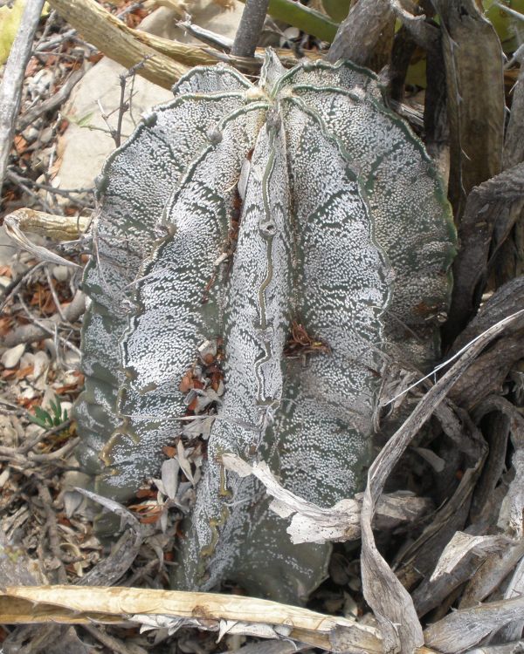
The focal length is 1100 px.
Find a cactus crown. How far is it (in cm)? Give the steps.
Pixel: (259, 300)
Endpoints: (198, 588), (307, 64)
Span in the image = √((307 - 198)² + (588 - 64)²) = 535 px
Actual span ≈ 21.9 cm
Distance from the camera = focal length × actual span / span in the image = 1100 × 21.9 / 535 = 45.0 cm
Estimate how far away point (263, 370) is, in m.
0.44
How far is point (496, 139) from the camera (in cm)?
49.2
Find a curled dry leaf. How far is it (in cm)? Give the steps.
Pixel: (321, 517)
Endpoints: (224, 465), (414, 519)
Span in the image = √((414 - 224)² + (519 - 465)²) = 198 px
Actual span ≈ 8.0 cm
Distance from the camera = focal length × actual span / span in the image = 1100 × 8.0 / 198 = 44.4 cm
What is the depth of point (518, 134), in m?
0.48
